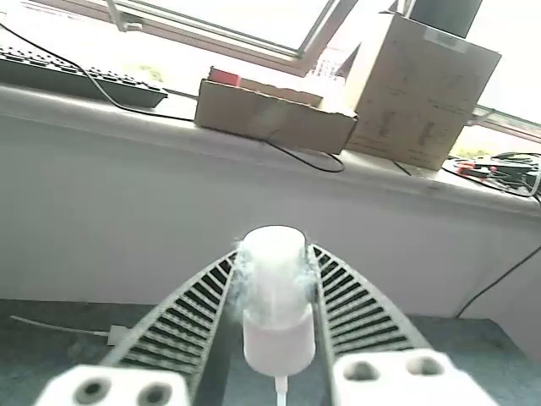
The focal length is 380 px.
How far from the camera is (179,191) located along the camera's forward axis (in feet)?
1.60

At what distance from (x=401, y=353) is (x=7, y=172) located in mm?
468

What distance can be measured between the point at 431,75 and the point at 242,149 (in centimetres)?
32.7

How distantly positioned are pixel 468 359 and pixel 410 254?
0.22m

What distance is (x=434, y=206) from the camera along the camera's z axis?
2.028 feet

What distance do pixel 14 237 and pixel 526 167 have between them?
32.83 inches

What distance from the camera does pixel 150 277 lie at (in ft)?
1.71

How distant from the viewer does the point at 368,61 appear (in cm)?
58.0

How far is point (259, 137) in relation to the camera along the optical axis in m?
0.48

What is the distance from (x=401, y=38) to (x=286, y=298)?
54.2 centimetres

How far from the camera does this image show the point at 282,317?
0.382 ft

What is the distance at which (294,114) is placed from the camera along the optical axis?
470 mm

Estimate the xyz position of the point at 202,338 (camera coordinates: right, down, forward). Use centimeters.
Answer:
(-1.7, 3.4, 9.4)

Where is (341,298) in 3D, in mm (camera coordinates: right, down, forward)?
(19, 26, 103)

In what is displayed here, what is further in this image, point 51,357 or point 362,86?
point 362,86

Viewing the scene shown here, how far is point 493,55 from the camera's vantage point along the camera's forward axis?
58.8 cm

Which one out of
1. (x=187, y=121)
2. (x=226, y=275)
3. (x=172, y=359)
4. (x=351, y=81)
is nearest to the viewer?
(x=172, y=359)

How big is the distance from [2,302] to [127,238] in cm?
17.6

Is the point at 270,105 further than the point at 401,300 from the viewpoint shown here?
No

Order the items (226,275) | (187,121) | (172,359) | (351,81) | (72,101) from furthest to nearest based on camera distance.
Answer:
(351,81) > (187,121) > (72,101) > (226,275) > (172,359)

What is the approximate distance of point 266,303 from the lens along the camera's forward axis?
0.379 ft

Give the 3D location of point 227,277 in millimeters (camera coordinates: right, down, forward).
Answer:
(-13, 23, 117)

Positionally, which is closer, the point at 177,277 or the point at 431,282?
the point at 177,277
